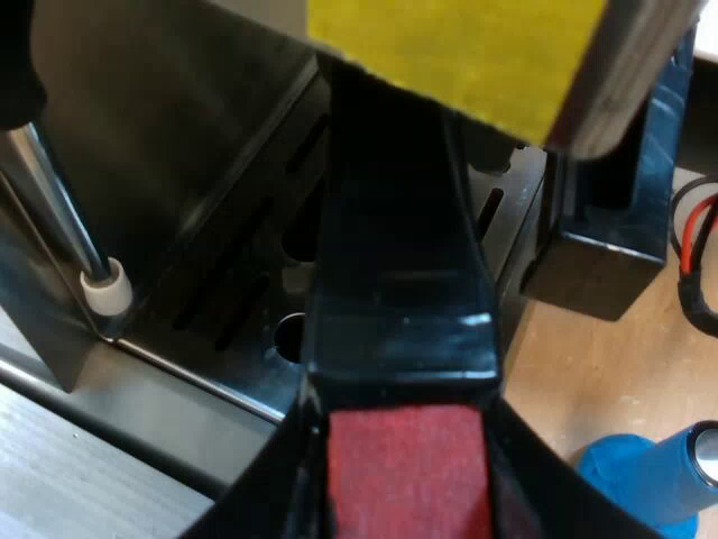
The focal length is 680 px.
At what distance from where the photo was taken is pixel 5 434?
21.1 cm

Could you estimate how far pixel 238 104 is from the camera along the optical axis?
0.25 metres

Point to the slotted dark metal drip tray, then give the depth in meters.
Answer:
[224, 314], 0.235 meters

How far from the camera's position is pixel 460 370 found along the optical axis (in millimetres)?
81

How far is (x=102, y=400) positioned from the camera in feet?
0.72

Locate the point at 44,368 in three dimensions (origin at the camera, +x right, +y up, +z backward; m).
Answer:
(-0.104, -0.026, -0.220)

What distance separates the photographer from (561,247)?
0.13 metres

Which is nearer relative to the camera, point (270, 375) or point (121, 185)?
point (121, 185)

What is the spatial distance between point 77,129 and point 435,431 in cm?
13.1

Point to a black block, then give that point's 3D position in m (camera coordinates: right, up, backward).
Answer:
[607,253], at (0.043, 0.006, -0.124)

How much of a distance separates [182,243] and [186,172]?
27 millimetres

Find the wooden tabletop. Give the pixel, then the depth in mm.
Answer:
(583,382), 303 mm

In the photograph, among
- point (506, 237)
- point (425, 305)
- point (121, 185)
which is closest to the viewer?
point (425, 305)

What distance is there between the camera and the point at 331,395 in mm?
82

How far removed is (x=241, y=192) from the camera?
0.860 feet

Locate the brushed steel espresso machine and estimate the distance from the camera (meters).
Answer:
(146, 135), 0.200 meters

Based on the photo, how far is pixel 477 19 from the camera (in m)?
0.06

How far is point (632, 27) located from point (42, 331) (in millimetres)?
184

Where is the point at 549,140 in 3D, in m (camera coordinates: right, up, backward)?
(0.018, 0.014, -0.066)

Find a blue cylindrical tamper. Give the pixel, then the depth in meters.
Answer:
(662, 477), 0.233 meters

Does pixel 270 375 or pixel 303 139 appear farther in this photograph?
pixel 303 139

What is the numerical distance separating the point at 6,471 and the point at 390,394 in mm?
172
